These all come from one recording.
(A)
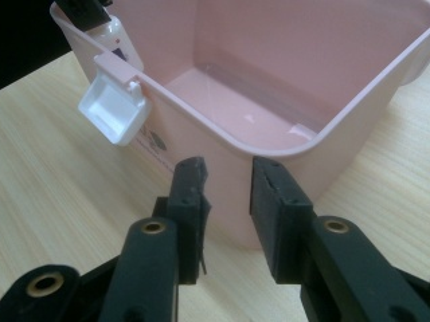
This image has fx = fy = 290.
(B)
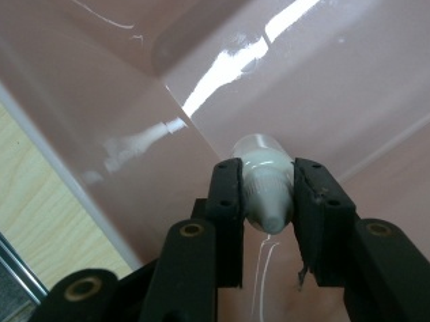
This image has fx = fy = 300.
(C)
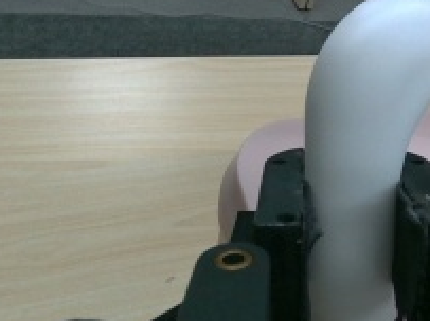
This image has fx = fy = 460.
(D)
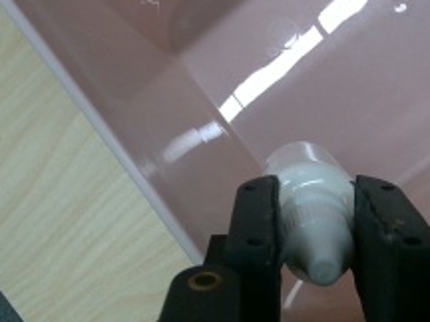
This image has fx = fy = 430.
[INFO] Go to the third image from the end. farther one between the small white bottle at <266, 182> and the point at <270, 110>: point at <270, 110>
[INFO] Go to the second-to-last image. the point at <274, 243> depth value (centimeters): 7.5
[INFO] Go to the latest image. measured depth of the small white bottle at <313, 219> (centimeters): 9.0
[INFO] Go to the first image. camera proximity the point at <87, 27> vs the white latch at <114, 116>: white latch at <114, 116>
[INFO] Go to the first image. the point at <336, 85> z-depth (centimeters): 25.5
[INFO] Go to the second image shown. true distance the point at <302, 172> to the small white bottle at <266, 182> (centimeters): 1.2
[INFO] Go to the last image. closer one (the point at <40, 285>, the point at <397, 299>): point at <397, 299>
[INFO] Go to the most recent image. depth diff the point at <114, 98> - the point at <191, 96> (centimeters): -9.5
